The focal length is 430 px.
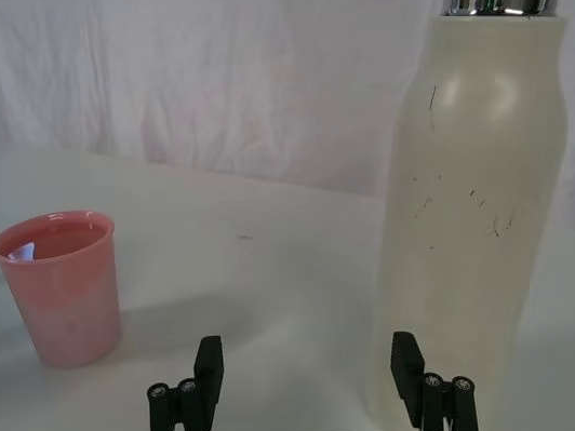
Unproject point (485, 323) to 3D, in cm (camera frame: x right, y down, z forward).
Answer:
(8.2, 4.5, 17.5)

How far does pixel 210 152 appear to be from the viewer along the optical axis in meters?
0.687

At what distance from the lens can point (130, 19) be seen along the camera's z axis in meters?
0.657

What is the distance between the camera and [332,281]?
1.186 feet

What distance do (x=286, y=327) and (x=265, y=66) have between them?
1.344 ft

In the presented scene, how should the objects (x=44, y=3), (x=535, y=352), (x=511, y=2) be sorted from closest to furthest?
1. (x=511, y=2)
2. (x=535, y=352)
3. (x=44, y=3)

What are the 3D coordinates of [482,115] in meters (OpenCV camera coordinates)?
(0.067, -0.035, 0.145)

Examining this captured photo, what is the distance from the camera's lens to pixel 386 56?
524 mm

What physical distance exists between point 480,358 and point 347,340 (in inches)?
4.72

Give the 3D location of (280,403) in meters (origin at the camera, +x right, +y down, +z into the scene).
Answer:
(-0.004, 0.108, 0.245)

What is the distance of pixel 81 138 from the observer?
0.790 metres

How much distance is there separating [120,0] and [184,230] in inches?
16.97

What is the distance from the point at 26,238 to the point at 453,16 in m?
0.271

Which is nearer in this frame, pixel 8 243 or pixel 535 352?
pixel 8 243

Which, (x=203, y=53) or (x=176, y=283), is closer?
(x=176, y=283)

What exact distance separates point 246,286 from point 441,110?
0.241 meters

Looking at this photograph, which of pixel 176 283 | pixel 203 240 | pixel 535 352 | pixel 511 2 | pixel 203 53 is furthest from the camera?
pixel 203 53

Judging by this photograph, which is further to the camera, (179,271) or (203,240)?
(203,240)

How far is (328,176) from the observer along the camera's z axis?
618 millimetres

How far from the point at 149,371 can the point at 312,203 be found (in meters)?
0.295

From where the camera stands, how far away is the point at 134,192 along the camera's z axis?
0.550 m

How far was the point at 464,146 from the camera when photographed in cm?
15.0

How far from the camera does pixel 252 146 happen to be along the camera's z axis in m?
0.651
